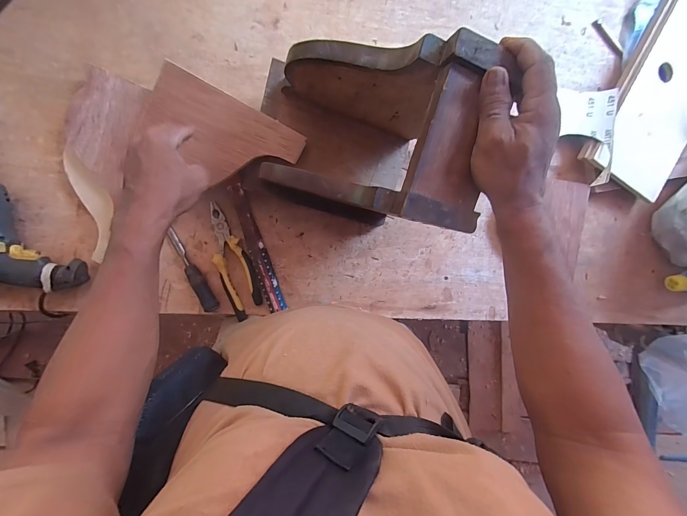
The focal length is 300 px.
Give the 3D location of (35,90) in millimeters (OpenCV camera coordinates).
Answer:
(-517, -280, 510)

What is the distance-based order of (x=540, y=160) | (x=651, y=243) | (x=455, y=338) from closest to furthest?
(x=540, y=160) → (x=651, y=243) → (x=455, y=338)

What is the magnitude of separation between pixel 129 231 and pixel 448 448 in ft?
1.12

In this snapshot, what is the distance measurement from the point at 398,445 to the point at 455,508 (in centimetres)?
4.8

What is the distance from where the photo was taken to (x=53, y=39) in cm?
50.8

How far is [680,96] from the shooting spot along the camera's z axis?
55.3 cm

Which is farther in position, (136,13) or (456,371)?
(456,371)

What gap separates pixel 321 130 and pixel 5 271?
1.846ft

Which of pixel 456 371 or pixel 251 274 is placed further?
pixel 456 371

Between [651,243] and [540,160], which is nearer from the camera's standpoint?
[540,160]

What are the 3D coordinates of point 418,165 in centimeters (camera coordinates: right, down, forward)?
(7.0, -8.7, 28.4)

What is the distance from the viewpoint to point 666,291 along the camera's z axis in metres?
0.61

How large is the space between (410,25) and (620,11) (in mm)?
407

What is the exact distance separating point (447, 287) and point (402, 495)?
1.512 ft

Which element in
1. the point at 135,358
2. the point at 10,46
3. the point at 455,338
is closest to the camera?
the point at 135,358

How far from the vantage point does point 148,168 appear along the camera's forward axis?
12.67 inches

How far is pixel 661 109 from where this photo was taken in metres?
0.55

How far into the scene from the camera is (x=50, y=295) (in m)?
0.52

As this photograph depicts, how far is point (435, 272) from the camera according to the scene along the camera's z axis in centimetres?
59.3

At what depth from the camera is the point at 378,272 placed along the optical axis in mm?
585

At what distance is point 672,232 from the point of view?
0.57 metres

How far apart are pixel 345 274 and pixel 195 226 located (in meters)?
0.29

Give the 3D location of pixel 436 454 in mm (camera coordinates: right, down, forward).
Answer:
(61, 127, 198)
